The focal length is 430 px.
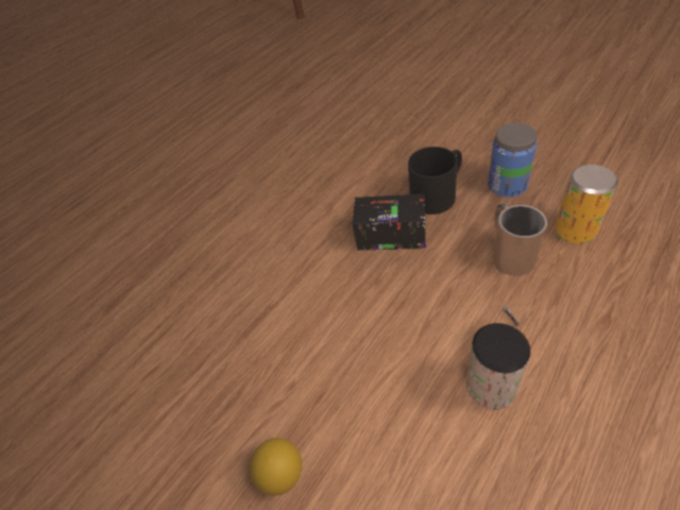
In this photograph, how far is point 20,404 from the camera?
0.712m

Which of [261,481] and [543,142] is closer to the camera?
[261,481]

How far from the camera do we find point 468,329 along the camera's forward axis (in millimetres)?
667

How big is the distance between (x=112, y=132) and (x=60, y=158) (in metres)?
0.153

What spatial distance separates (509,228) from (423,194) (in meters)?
0.155

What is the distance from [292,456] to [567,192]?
56.1 cm

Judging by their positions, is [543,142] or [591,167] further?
[543,142]

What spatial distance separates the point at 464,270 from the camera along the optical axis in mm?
738

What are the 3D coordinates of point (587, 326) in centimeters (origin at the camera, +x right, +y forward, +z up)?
(36.3, 63.9, -10.5)

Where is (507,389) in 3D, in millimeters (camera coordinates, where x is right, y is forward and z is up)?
(205, 532, -164)

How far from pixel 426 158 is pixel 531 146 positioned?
18.6cm

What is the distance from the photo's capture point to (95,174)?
43.72 inches

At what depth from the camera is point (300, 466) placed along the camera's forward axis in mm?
544

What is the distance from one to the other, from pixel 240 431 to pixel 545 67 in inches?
42.59

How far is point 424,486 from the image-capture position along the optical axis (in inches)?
21.33

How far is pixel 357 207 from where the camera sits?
77.4cm

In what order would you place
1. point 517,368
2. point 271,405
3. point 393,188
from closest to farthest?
1. point 517,368
2. point 271,405
3. point 393,188

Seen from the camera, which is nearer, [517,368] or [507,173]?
[517,368]

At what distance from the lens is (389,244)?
2.569ft

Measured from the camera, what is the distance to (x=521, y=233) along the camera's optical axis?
2.381 feet

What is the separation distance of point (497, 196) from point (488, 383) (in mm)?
426

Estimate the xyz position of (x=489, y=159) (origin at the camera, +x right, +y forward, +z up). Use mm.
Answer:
(310, 905, 198)

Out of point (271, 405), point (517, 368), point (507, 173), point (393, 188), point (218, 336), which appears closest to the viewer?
point (517, 368)
